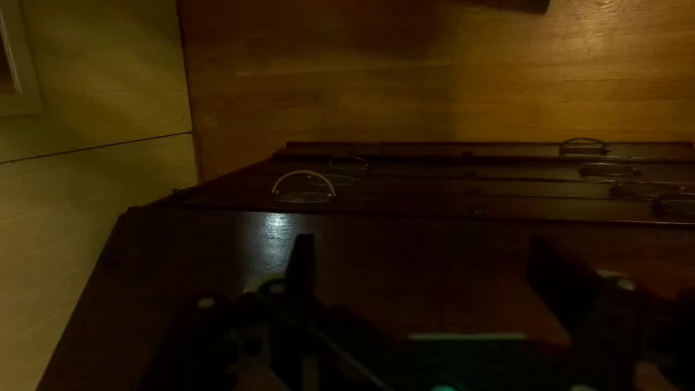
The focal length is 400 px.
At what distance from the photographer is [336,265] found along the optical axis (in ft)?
1.479

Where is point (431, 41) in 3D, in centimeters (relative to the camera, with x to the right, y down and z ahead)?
(24.1, -46.4, 117.4)

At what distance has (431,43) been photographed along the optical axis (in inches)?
46.28

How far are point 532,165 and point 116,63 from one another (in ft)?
3.583

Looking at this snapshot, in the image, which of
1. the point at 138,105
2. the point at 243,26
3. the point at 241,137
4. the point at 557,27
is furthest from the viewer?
the point at 241,137

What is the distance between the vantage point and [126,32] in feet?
3.662

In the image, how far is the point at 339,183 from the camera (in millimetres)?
728

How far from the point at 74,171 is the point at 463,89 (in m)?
1.064

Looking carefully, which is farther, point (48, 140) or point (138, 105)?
point (138, 105)

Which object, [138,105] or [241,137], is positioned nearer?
[138,105]

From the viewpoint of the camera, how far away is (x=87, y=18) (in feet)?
3.265

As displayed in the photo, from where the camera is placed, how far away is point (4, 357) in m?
0.816

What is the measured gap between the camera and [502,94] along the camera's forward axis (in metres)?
1.168

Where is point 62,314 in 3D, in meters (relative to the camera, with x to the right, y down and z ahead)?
(-0.681, 0.274, 0.943)

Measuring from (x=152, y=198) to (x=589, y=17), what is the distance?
1.351 metres

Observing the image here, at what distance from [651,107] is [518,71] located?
362 millimetres

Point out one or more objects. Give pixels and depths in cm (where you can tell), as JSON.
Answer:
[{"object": "dresser", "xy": [174, 249]}, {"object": "looped handle", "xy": [301, 176], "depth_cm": 75.8}]

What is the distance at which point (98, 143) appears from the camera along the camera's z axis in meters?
1.030
